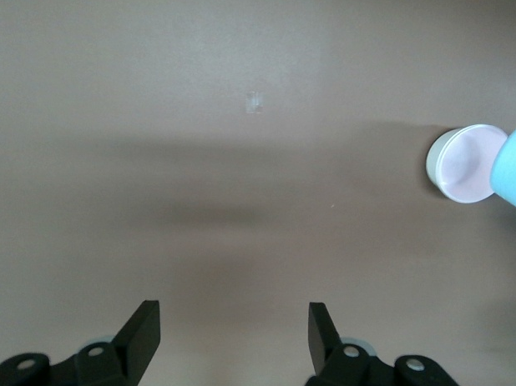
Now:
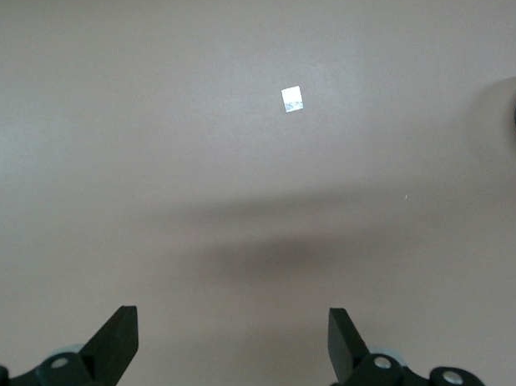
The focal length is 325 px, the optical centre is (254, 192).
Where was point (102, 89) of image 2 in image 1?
[61, 47]
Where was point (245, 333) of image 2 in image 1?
[174, 301]
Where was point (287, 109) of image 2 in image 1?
[248, 111]
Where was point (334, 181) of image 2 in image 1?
[276, 182]
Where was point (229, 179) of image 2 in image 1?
[182, 164]
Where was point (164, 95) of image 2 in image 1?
[130, 69]
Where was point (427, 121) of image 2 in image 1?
[361, 146]
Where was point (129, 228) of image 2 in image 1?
[73, 193]
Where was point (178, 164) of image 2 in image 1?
[133, 140]
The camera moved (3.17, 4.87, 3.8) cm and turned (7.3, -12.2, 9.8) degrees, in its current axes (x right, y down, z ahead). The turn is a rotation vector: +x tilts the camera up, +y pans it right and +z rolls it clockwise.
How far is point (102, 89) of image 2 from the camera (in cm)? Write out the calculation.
Match in image 1: (61, 47)
Lens distortion: small
Without the rotation = (61, 47) rotated by (-7.3, 12.2, -9.8) degrees = (135, 130)
Shift in y = 130 - 89 = 41 px
Pixels from centre = 130 - 192 = -62 px
Depth = (focal length × move down - pixels from centre × move ahead) / shift = (325 × 4.87 - (-62) × 3.8) / 41 = (1582.75 - (-235.6)) / 41 = 1818.35 / 41 = 44.3 cm
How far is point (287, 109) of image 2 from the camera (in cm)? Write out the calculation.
Match in image 1: (248, 111)
Lens distortion: small
Without the rotation = (248, 111) rotated by (-7.3, 12.2, -9.8) degrees = (307, 149)
Shift in y = 149 - 109 = 40 px
Pixels from centre = 149 - 192 = -43 px
Depth = (focal length × move down - pixels from centre × move ahead) / shift = (325 × 4.87 - (-43) × 3.8) / 40 = (1582.75 - (-163.4)) / 40 = 1746.15 / 40 = 43.7 cm
